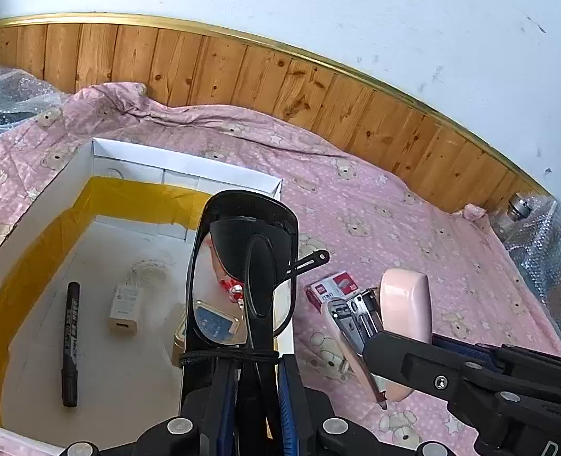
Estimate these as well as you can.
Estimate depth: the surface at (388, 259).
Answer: 0.542 m from the camera.
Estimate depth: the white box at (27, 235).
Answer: 0.209 m from the camera.
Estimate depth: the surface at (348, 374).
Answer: 0.339 m from the camera.
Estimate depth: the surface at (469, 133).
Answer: 0.697 m from the camera.
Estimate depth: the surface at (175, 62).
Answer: 0.593 m from the camera.
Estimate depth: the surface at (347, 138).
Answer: 0.715 m from the camera.
